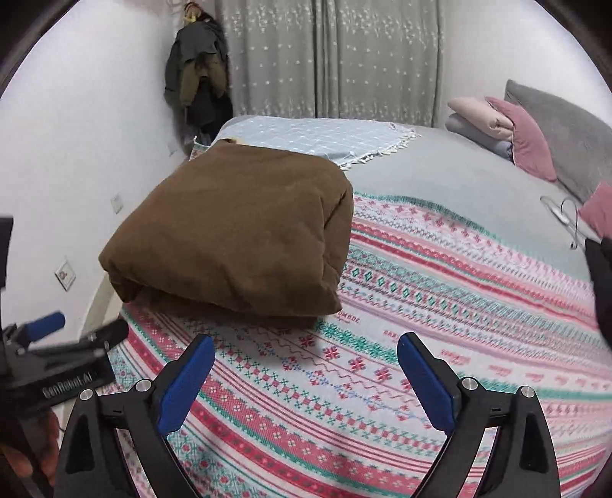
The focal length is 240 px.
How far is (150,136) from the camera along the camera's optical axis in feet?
4.075

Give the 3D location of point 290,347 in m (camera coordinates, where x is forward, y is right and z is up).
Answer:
(0.202, -0.015, -0.073)

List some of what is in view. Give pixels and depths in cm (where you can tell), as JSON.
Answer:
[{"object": "wire hanger", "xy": [566, 218]}, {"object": "brown garment", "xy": [237, 230]}, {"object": "light blue throw", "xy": [314, 138], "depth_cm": 77.2}]

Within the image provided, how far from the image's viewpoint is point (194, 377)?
0.081 m

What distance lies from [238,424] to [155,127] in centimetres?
193.9

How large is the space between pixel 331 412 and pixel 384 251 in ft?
0.628

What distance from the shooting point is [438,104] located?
1.855 m

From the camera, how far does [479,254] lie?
269 mm

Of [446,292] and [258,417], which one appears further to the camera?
[446,292]

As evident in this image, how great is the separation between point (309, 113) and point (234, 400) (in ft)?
7.720

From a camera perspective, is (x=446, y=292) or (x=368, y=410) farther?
(x=446, y=292)

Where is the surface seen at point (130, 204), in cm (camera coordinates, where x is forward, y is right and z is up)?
(111.1, -107.9, 37.4)

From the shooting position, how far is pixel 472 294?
0.223 metres

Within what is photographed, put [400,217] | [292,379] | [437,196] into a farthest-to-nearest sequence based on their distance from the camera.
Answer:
[437,196], [400,217], [292,379]

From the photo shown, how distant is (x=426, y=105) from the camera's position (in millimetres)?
1914

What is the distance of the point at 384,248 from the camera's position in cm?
27.9

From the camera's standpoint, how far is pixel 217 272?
18.1cm

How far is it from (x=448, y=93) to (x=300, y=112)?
5.461 ft
